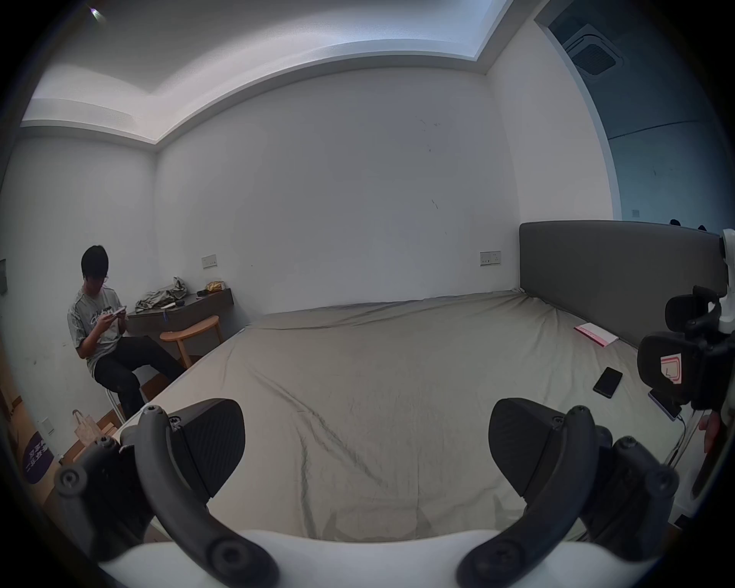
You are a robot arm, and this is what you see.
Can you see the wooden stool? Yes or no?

Yes.

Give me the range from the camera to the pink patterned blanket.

I can't find the pink patterned blanket in this picture.

